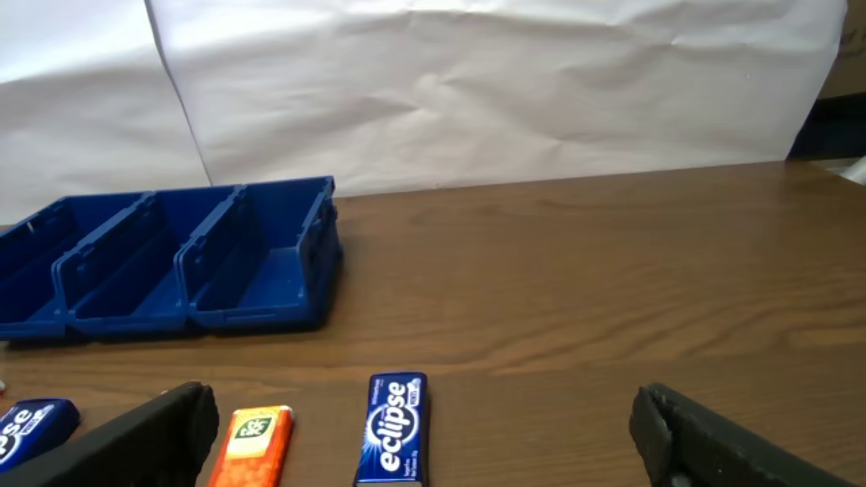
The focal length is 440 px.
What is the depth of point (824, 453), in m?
0.254
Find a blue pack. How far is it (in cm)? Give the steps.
Pixel: (393, 464)
Opposite edges: (366, 428), (428, 430)
Apparent size = √((428 - 366)² + (430 - 428)²) = 62 px
Actual size ≈ 3.7 cm
Distance = focal length · actual size / apparent size = 440 · 3.7 / 62 = 26.3 cm
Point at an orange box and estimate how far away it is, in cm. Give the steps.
Pixel: (248, 467)
Opposite edges: (224, 440), (285, 455)
Apparent size = √((285 - 224)² + (455 - 440)²) = 63 px
Actual size ≈ 3.9 cm
Distance = focal length · actual size / apparent size = 440 · 3.9 / 63 = 27.2 cm
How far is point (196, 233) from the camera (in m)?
0.371
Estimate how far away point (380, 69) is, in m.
0.528
